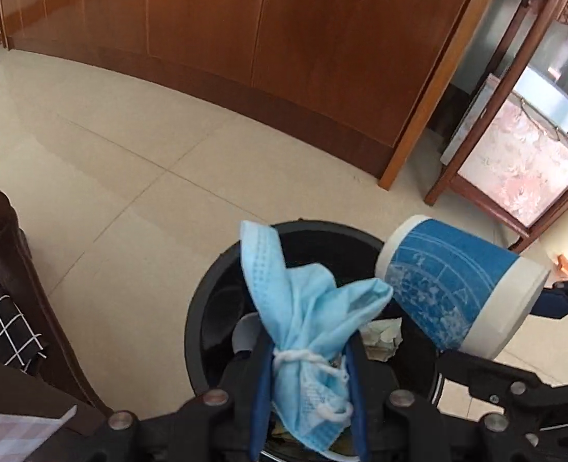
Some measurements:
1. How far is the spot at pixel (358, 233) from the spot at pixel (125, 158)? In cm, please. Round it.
Close to 61cm.
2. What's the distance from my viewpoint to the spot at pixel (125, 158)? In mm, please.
Maybe 682mm.
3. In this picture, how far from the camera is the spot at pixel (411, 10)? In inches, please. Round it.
I'd say 17in.
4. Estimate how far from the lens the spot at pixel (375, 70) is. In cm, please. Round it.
It's 56cm away.
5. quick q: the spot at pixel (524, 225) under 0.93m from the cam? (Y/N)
Y
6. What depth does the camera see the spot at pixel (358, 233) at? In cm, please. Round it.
Somewhere near 33cm.
